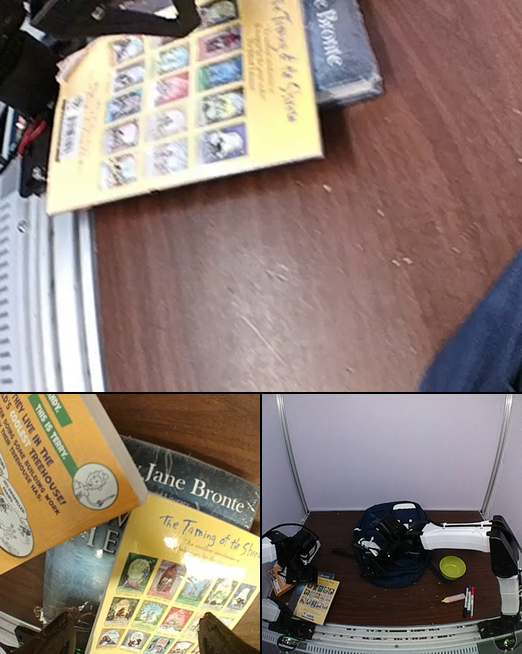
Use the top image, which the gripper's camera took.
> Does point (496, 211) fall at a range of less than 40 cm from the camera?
yes
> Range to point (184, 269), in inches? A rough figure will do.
The depth is 10 in.
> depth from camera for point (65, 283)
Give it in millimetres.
Point (65, 283) sits about 283 mm away.
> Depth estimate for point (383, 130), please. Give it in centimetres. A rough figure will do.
Point (383, 130) sits about 23 cm away.
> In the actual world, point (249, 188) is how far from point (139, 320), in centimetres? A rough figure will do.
That's roughly 11 cm.
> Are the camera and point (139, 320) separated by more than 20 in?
no
